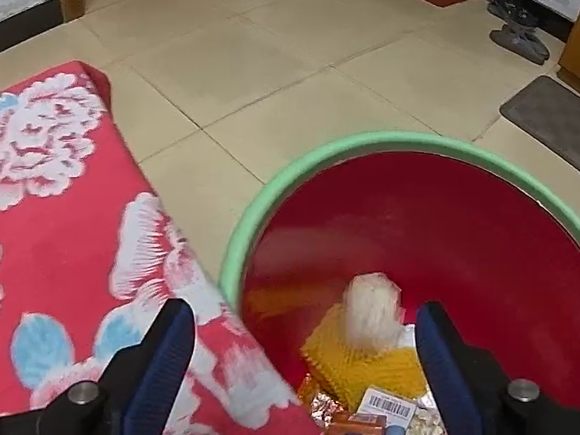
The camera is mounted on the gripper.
Which direction in the image, down or up, should the blurred white paper ball be moved toward the white barcode label?
down
Given a 79 millimeters finger opening, is the blurred white paper ball too wide? Yes or no?
no
